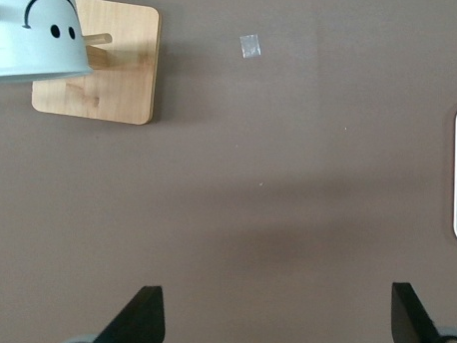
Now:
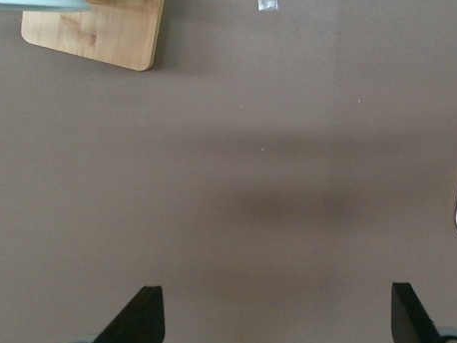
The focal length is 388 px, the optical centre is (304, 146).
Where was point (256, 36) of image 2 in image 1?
[244, 80]
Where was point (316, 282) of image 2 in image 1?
[328, 309]
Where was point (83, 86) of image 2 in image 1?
[90, 144]
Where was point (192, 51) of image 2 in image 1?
[186, 101]
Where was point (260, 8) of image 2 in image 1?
[245, 55]
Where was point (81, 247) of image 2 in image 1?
[97, 300]
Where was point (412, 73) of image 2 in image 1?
[391, 97]
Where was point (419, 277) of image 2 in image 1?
[428, 293]
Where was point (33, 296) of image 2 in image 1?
out of view
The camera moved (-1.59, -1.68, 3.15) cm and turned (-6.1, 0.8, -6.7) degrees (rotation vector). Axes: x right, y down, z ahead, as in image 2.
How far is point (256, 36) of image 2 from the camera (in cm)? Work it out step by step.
Match in image 1: (244, 80)
Lens distortion: small
With the camera's turn undone = (244, 80) rotated by (6.1, -0.8, 6.7) degrees = (248, 29)
Shift in x = 248 - 256 = -8 px, too small to triangulate
Depth by eye ≈ 49.2 cm
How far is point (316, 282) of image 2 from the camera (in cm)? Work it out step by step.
Match in image 1: (328, 309)
Lens distortion: small
With the camera's turn undone = (328, 309) rotated by (6.1, -0.8, 6.7) degrees = (306, 264)
Shift in y = 264 - 282 = -18 px
Pixels from centre = 264 - 146 = 118 px
Depth = (focal length · move down - pixels from centre · move ahead) / shift = (388 · (-1.68) - 118 · 3.15) / (-18) = (-651.84 - 371.7) / (-18) = -1023.54 / (-18) = 56.9 cm
